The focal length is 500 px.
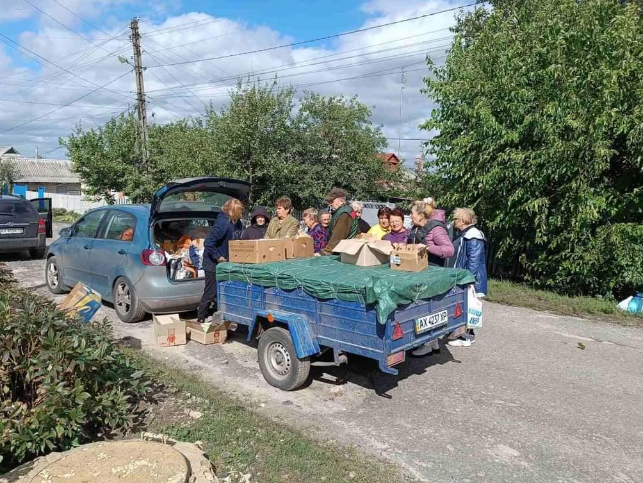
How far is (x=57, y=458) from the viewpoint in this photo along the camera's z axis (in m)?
3.15

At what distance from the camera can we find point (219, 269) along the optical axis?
5.58 m

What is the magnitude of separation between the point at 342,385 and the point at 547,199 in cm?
629

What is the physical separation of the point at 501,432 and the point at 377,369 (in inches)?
66.4

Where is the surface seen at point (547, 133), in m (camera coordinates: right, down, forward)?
(4.03, -1.92, 8.93)

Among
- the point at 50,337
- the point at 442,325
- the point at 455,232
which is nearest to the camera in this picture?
the point at 50,337

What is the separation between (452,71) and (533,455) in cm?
925

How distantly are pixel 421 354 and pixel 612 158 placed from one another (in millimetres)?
6688

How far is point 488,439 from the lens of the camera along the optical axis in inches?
158

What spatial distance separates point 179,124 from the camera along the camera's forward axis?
26914 millimetres

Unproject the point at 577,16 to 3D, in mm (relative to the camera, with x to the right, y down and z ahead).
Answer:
(4715, -4141, 9284)

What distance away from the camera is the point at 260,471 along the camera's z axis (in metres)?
3.44

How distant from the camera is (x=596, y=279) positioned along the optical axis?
365 inches

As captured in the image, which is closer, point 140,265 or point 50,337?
point 50,337

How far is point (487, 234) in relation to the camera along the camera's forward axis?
10972 mm

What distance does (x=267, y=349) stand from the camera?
16.5ft

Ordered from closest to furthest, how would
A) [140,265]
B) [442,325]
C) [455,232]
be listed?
[442,325] < [140,265] < [455,232]

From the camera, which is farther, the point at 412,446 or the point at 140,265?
the point at 140,265

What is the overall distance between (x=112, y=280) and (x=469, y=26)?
1427 cm

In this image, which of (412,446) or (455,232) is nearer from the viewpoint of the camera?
(412,446)

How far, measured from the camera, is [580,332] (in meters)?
7.38

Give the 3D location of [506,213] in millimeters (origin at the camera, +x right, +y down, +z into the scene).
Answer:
(3726, -567, 10096)

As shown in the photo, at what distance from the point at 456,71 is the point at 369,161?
10706 millimetres
